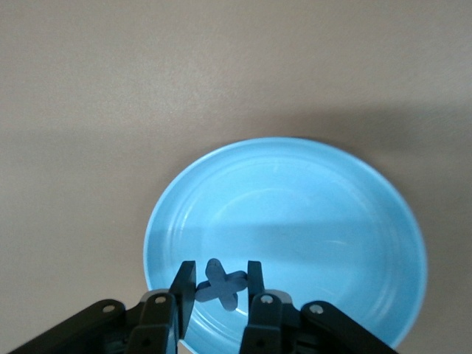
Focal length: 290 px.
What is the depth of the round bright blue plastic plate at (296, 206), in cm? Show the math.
Physical span ≈ 18.2 cm
Edge pixels: (161, 198), (425, 261)
Span in the image = sqrt((425 - 161)^2 + (261 - 198)^2) = 271 px
Depth = focal length * physical span / span in the image = 290 * 18.2 / 271 = 19.5 cm
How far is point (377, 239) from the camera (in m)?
0.206
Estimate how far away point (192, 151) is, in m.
0.220
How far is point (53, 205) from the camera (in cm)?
25.0
